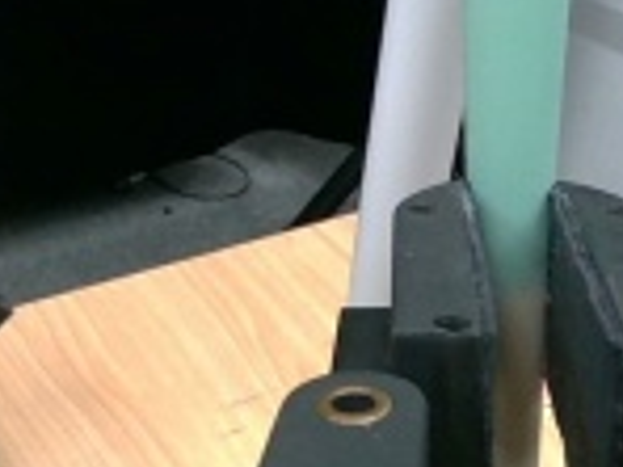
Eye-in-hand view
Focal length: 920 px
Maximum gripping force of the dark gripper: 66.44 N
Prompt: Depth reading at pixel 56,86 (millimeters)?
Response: 1656

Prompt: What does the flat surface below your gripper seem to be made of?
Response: Light wood or wood-effect board.

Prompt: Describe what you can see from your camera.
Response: Two dark gripper jaws are on either side of an upright item that is green at the top and brownish lower down, with a white upright shape just to its left. Below is a tabletop with a light wood grain. Beyond its edge there is a grey surface with a thin dark loop on it, and the area behind that is very dark.

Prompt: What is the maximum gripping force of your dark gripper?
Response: The maximum gripping force of the dark gripper is 66.44 N.

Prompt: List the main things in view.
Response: I can see dark gripper jaws, a green and brownish upright item, a white upright shape, a wood-grain tabletop, and a grey surface with a thin dark loop on it.

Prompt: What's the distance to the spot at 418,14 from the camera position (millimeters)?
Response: 171

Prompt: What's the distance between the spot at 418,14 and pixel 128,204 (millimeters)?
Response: 1791

